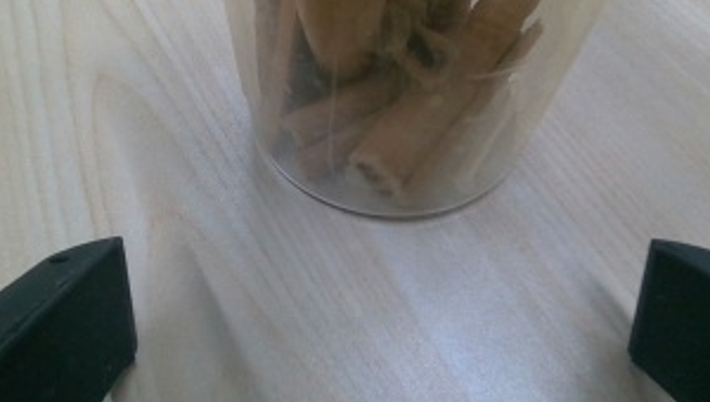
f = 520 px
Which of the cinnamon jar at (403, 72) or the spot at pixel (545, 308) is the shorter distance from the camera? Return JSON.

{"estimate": "cinnamon jar at (403, 72)"}

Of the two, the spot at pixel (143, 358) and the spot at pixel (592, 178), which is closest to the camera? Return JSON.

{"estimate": "spot at pixel (143, 358)"}

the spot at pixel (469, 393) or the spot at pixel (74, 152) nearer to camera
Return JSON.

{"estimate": "spot at pixel (469, 393)"}

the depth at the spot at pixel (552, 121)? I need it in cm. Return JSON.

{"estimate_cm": 12.3}

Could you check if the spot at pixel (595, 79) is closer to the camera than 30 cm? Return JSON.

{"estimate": true}

